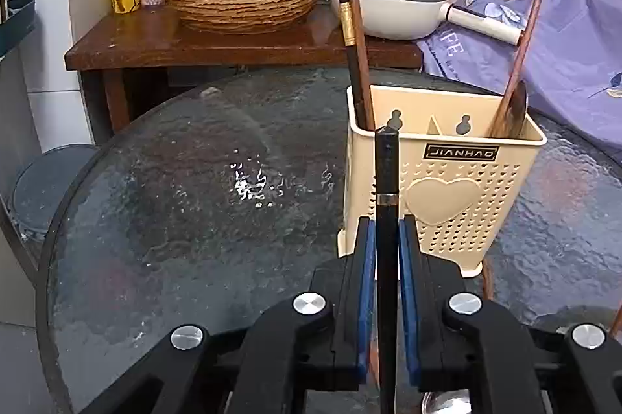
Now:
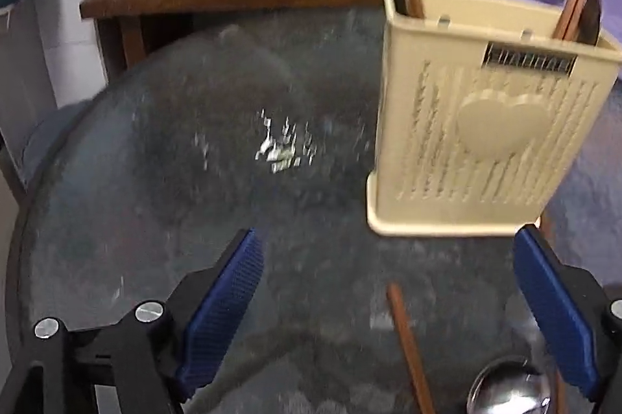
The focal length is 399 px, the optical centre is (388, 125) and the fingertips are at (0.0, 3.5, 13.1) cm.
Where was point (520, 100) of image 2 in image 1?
[456, 180]
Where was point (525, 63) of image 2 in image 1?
[457, 153]
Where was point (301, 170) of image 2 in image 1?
[281, 225]
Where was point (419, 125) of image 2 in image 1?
[376, 202]
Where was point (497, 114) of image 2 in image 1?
[437, 191]
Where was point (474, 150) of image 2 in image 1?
[421, 218]
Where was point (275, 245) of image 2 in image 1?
[265, 291]
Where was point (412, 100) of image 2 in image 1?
[369, 184]
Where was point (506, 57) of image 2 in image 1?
[443, 151]
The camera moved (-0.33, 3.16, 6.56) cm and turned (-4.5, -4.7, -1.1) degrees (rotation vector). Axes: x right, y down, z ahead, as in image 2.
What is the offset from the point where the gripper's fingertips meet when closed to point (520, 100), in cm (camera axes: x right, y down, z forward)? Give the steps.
Match in image 1: (456, 180)
Lens distortion: small
Without the rotation = (456, 180) rotated by (4.5, 4.7, 1.1) degrees = (489, 151)
Disparity in y = 151 - 100 = 51 px
Pixels from centre = 151 - 125 = 26 px
Depth = (focal length * move down - pixels from centre * move ahead) / disparity = (399 * 3.16 - 26 * 6.56) / 51 = (1260.84 - 170.56) / 51 = 1090.28 / 51 = 21.4 cm
Right of the camera: about 7.3 cm
Down from the camera: about -1.4 cm
From the fingertips = (right, down, depth) - fingertips = (7.3, -1.4, 21.4) - (0.0, 3.5, 13.1) = (7.3, -4.9, 8.3) cm
Between the fingers? no
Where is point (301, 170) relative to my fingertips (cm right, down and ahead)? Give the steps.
Match in image 1: (281, 225)
Lens distortion: too large to triangulate
Depth: about 32.0 cm
Right of the camera: about -7.2 cm
Down from the camera: about 3.7 cm
From the fingertips = (right, down, depth) - fingertips = (-7.2, 3.7, 32.0) - (0.0, 3.5, 13.1) = (-7.2, 0.2, 18.9) cm
Between the fingers? no
